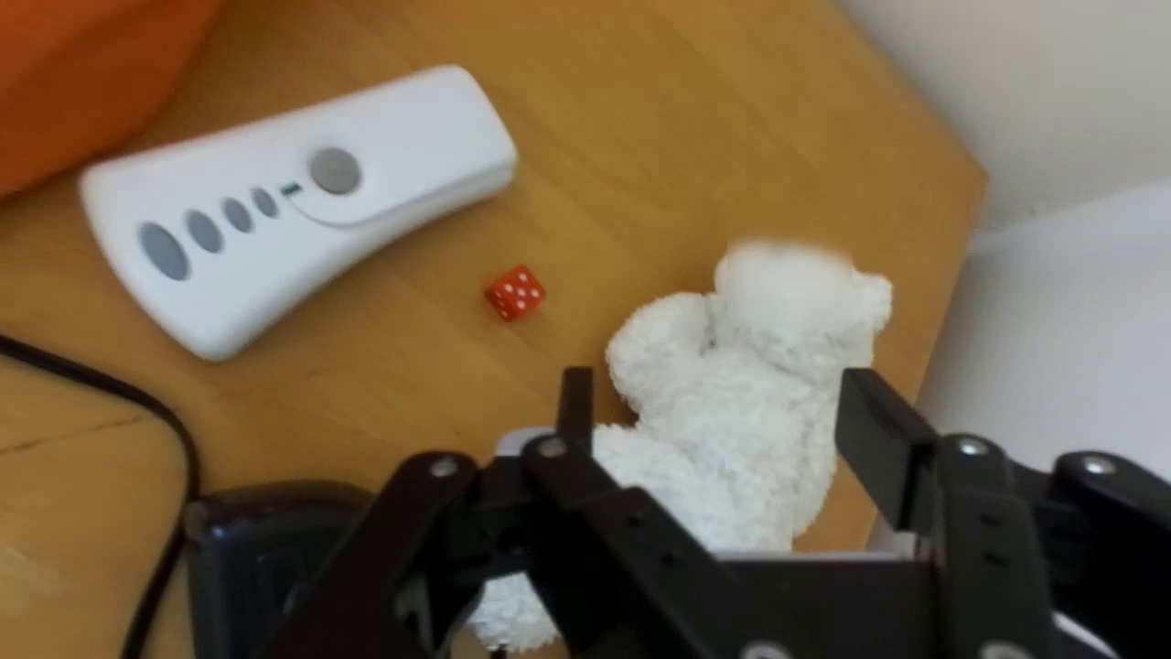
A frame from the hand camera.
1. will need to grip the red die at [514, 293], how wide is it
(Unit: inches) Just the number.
0.8
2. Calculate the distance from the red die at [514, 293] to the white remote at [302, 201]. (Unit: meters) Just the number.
0.081
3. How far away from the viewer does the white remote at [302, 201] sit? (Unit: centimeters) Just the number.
20.2
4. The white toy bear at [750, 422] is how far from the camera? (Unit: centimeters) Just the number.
24.1
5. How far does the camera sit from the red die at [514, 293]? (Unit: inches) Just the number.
9.9
